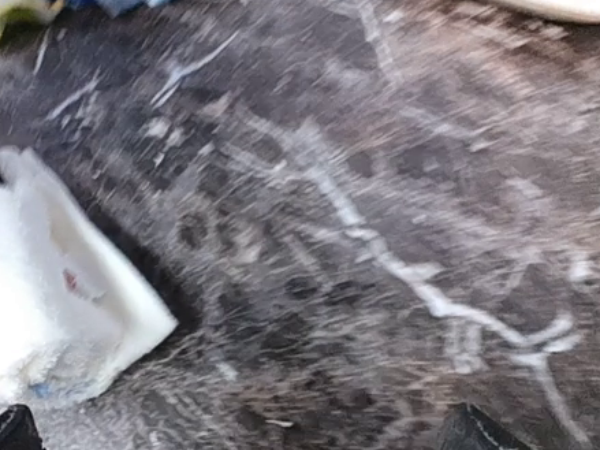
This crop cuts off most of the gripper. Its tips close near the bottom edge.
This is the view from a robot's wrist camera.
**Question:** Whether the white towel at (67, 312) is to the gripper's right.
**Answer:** No

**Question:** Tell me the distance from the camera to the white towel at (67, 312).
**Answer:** Approx. 15.4 cm

